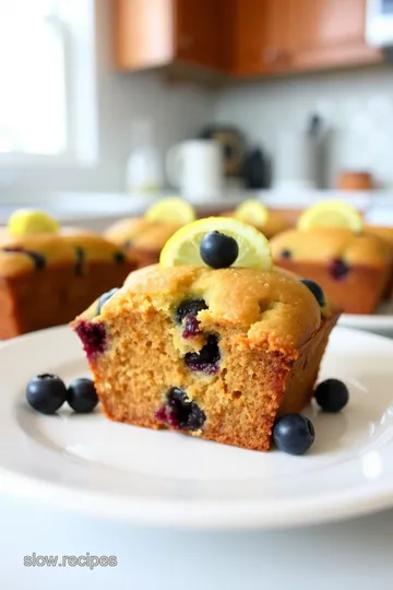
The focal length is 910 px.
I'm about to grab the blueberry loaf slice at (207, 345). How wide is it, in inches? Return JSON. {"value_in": 3.2}
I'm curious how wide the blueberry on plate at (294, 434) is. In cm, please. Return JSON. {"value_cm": 1.5}
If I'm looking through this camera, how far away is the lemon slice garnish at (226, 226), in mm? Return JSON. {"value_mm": 352}
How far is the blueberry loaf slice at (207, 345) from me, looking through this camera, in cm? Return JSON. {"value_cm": 33.6}
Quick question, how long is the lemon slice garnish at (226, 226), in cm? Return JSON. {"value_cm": 4.0}
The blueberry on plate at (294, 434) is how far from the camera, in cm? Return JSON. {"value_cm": 31.3}
